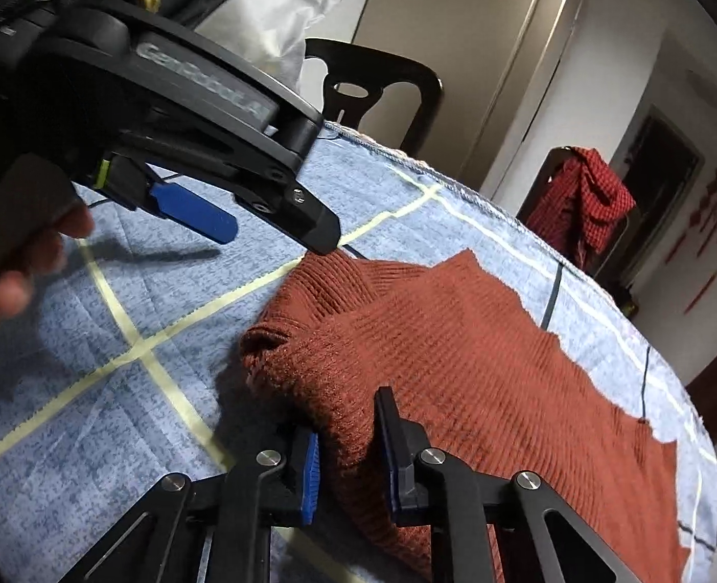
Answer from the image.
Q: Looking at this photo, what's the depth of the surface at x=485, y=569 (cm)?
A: 3.7 centimetres.
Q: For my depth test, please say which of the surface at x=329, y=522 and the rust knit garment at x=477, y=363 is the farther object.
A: The rust knit garment at x=477, y=363.
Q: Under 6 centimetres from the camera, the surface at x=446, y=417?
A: Nope.
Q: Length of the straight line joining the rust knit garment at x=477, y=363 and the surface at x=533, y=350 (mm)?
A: 62 millimetres.
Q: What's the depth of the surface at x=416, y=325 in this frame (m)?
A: 0.149 metres.
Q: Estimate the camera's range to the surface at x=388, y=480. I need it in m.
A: 0.070 metres.
